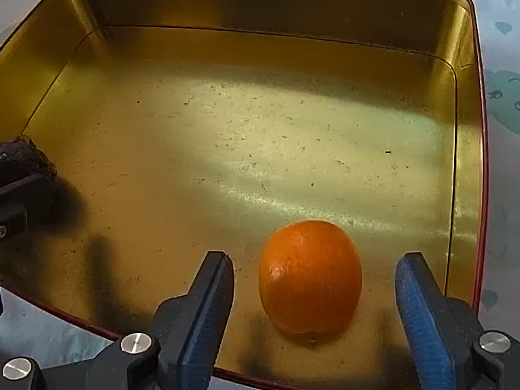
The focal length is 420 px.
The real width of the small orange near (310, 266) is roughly 3 centimeters.
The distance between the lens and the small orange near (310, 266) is 13 centimeters.
